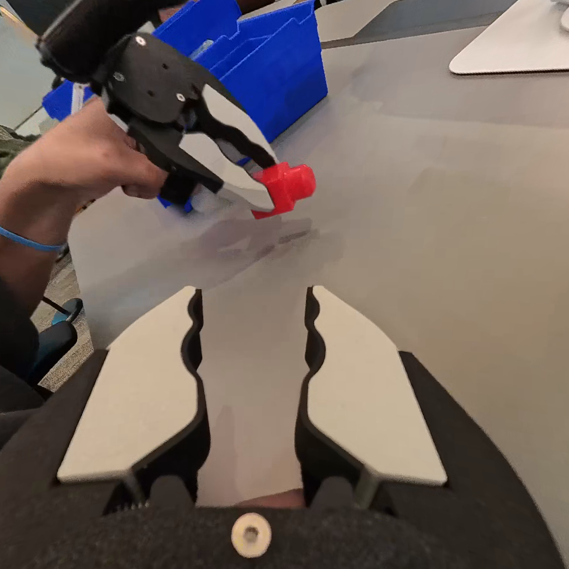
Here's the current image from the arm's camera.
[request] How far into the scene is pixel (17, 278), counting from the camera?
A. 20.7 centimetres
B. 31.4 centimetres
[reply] B. 31.4 centimetres
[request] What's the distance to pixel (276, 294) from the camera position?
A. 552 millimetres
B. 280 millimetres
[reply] B. 280 millimetres
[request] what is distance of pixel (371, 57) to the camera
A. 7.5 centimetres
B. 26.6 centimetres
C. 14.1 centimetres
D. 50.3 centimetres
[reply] D. 50.3 centimetres
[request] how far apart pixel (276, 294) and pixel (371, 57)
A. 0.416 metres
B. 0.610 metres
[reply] A. 0.416 metres
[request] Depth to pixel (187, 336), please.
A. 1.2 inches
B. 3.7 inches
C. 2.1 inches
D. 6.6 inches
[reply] B. 3.7 inches
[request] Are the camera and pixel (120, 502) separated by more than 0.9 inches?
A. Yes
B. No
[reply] A. Yes
